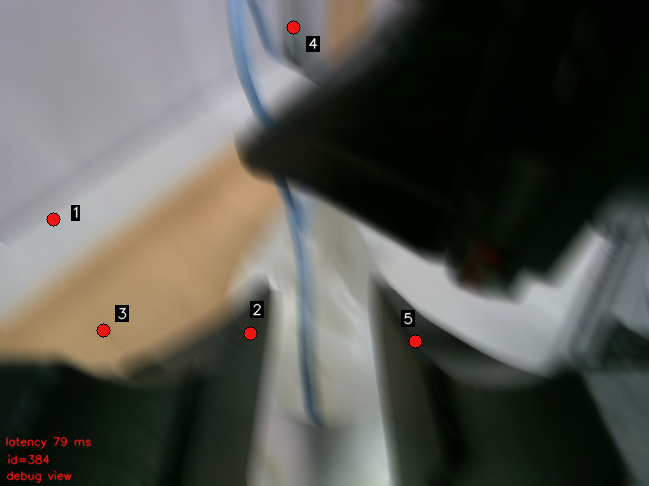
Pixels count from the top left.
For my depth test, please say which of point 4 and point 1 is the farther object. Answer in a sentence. That's point 4.
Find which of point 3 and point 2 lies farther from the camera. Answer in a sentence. Point 3 is the more distant one.
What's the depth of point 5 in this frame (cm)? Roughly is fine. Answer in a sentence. Its depth is about 9 cm.
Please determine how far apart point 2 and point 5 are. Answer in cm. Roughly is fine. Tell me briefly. Roughly 4 cm.
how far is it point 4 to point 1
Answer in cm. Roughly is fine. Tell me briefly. ~58 cm
